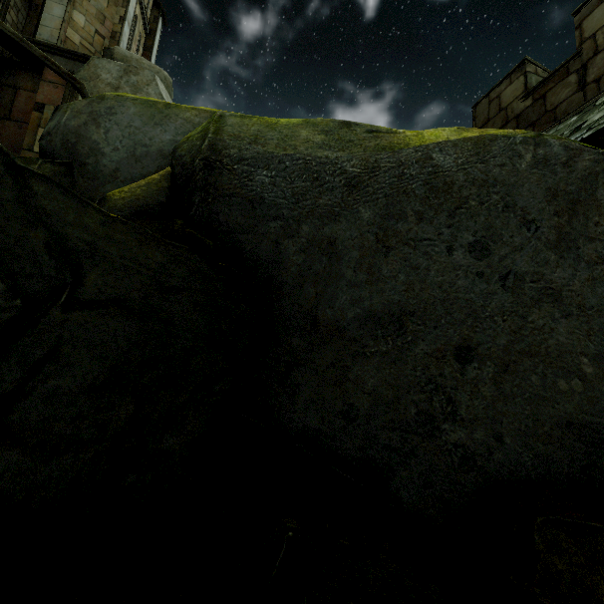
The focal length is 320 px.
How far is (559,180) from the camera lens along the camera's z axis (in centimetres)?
302

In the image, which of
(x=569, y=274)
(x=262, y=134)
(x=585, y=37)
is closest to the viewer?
(x=569, y=274)

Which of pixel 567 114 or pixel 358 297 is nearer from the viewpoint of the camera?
pixel 358 297

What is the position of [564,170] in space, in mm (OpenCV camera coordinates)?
(2492, -1245, 3023)

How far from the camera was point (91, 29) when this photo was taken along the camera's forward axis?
12695 millimetres

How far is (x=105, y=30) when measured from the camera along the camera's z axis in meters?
13.2

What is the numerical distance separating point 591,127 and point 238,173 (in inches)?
169

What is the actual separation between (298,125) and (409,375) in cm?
291

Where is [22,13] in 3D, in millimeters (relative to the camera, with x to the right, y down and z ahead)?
(-10137, -10465, 11621)

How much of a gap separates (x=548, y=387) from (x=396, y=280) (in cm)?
161

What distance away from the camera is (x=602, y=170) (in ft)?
9.95

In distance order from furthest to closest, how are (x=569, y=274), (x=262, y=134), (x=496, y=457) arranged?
(x=262, y=134)
(x=569, y=274)
(x=496, y=457)

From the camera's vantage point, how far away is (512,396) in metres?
2.83

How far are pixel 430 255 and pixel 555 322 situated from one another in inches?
49.4

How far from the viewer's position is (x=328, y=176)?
324 cm

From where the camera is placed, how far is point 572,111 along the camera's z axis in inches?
202

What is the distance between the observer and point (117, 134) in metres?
4.67

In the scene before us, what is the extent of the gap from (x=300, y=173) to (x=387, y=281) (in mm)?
1395

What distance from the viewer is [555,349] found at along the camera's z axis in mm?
2859

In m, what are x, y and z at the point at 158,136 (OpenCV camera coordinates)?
(-2.12, -2.46, 4.74)

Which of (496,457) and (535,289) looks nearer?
(496,457)

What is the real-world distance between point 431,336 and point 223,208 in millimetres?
2373
